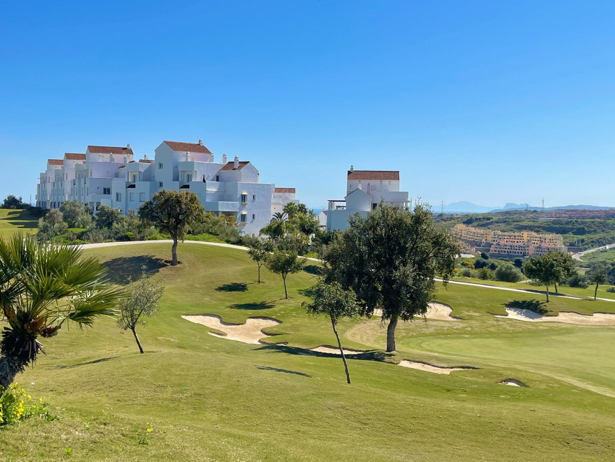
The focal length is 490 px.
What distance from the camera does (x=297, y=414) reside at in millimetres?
16781

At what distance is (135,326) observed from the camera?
96.5 feet

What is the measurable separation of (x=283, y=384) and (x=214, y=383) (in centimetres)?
272

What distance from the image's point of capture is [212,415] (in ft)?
53.0

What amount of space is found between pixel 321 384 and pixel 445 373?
10.1 metres

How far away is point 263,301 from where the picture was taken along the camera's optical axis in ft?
160

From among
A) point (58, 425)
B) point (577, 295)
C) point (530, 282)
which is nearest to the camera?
point (58, 425)

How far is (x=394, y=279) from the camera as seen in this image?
3244 centimetres

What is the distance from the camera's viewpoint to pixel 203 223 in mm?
78625

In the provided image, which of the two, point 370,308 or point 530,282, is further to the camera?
point 530,282

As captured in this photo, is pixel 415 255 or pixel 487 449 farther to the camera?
pixel 415 255

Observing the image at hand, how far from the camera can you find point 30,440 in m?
10.8

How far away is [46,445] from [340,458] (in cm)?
733

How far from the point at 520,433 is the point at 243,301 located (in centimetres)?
3497

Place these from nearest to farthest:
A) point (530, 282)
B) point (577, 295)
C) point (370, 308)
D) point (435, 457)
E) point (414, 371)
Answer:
point (435, 457)
point (414, 371)
point (370, 308)
point (577, 295)
point (530, 282)

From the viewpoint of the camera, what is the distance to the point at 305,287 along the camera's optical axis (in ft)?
184

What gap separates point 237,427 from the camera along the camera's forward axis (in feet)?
49.8

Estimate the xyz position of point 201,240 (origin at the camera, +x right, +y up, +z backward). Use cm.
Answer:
(-1612, -144, -7425)

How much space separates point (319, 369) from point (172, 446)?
1347 cm

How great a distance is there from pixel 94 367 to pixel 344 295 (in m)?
11.7

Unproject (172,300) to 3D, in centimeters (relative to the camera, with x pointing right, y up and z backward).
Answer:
(-1284, -661, -4647)

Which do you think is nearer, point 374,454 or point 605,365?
point 374,454

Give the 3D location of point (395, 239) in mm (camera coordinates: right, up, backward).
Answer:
(6013, -605, -33469)
